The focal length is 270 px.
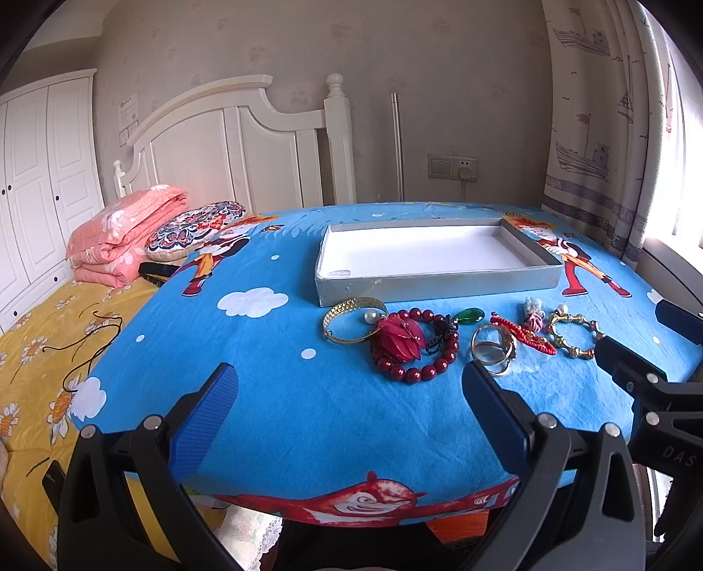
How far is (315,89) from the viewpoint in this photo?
2.620 feet

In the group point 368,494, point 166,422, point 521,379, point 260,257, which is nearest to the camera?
point 166,422

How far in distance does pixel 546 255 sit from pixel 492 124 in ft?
2.343

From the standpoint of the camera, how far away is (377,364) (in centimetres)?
19.9

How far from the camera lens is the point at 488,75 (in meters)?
0.621

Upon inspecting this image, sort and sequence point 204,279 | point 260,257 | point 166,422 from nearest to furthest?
point 166,422 < point 204,279 < point 260,257

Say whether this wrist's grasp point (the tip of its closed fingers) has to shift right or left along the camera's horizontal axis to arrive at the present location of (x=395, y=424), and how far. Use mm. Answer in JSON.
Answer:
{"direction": "right", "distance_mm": 30}

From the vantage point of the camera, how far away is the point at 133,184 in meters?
1.167

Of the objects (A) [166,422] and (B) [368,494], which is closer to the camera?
(A) [166,422]

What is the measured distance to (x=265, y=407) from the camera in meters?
0.179

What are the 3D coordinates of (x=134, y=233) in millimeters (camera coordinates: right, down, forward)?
(-870, -222, 817)

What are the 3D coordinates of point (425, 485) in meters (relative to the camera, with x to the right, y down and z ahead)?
(0.043, 0.112, 0.121)

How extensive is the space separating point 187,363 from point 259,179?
951mm

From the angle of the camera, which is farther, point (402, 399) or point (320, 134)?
point (320, 134)

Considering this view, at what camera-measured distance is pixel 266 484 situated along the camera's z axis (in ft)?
0.416

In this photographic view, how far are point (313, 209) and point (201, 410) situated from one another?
1.828ft

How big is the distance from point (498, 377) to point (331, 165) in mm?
928

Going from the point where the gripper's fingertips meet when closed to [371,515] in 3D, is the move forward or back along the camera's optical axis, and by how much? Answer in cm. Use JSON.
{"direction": "back", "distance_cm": 1.8}

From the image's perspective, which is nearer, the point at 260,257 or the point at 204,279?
the point at 204,279

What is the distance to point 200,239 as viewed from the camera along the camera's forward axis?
2.267ft

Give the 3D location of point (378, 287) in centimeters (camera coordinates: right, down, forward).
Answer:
(2.7, -0.2, 26.7)

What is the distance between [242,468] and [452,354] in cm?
17.3

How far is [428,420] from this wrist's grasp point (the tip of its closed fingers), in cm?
7.9

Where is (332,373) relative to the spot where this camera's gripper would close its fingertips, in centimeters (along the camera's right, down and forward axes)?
(-1.4, 3.1, 7.4)

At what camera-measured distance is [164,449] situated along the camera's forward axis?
2.16 inches

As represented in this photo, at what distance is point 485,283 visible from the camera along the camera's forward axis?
265 millimetres

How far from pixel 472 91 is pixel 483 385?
0.992 metres
